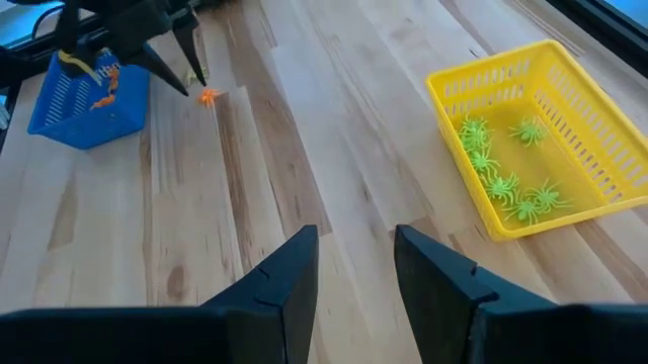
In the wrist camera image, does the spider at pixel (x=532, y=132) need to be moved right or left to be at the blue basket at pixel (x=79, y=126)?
left
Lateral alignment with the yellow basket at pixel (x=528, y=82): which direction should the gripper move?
right
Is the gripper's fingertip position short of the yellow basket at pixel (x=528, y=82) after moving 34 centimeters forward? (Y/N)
N
